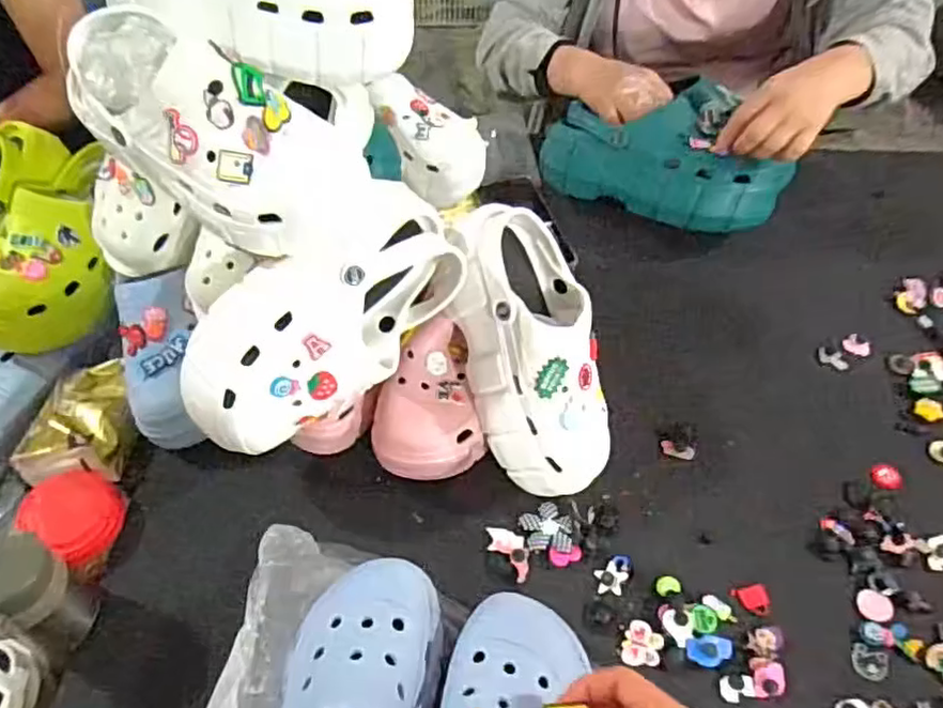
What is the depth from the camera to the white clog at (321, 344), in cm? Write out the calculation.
Opposite edges: (190, 418), (441, 233)
True size parallel to the image plane ≈ 26.6 cm
Size in pixels = √((441 - 190)² + (418 - 233)²) = 312 px
Focal length ≈ 680 px
Depth = focal length · true size / size in pixels = 680 · 26.6 / 312 = 58.0 cm
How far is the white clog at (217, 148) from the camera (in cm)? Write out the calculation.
Opposite edges: (68, 39), (333, 221)
True size parallel to the image plane ≈ 23.9 cm
Size in pixels = √((333 - 68)² + (221 - 39)²) = 321 px
Depth = focal length · true size / size in pixels = 680 · 23.9 / 321 = 50.6 cm
